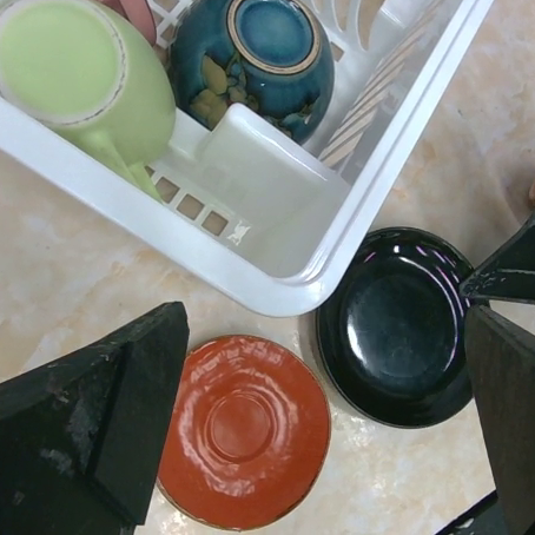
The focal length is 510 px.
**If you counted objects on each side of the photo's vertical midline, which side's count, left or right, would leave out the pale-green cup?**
right

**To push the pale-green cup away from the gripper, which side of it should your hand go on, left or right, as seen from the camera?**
right

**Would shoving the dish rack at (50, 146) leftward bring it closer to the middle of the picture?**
no

